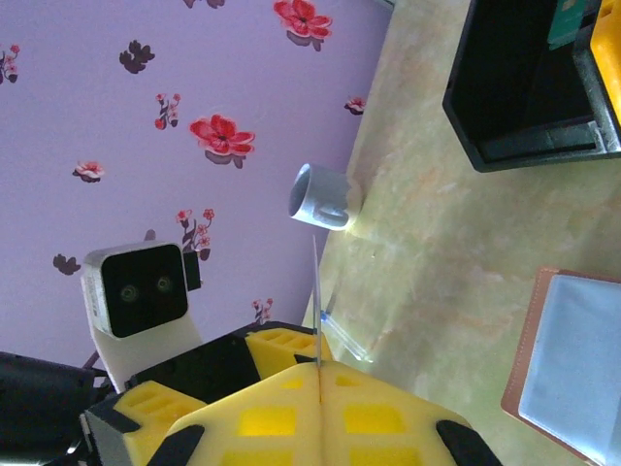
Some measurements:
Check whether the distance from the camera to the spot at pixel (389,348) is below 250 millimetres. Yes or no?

no

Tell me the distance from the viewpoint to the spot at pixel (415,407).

That's 68 millimetres.

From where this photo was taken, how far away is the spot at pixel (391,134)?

554 millimetres or so.

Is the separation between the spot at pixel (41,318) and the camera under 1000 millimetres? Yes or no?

yes

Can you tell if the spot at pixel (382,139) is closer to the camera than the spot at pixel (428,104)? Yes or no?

no

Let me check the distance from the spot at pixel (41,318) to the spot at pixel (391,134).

Estimated: 646 millimetres.

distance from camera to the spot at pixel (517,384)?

Around 260 millimetres.

